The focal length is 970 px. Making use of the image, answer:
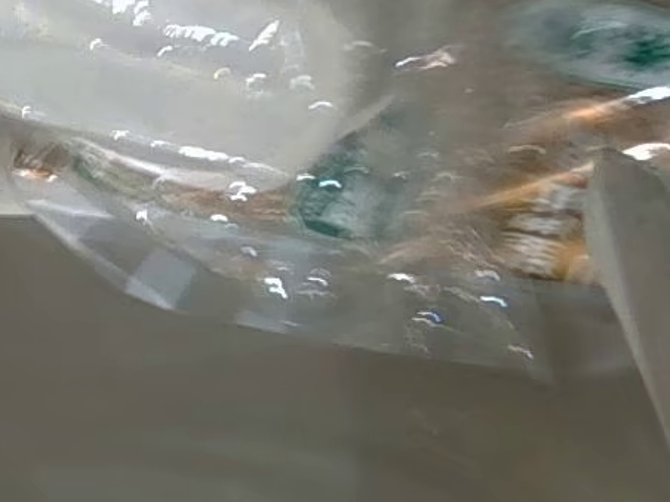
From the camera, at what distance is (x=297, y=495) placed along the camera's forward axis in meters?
0.241

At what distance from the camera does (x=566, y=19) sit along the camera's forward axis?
0.184 metres

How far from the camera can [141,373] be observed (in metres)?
0.274

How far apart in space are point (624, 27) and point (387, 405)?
11.6 centimetres

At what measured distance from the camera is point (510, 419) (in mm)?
247

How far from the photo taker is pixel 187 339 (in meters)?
0.281

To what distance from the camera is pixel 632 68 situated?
0.605 feet

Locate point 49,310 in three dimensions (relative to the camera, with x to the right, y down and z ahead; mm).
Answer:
(-92, 19, 300)

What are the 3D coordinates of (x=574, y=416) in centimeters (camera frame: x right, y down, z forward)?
(5.7, 4.0, 24.6)

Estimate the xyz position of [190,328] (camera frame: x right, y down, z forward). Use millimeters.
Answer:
(-44, 23, 284)

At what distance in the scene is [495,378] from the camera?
0.841ft

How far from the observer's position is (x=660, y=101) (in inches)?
7.35

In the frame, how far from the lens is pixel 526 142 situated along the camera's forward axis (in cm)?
20.1
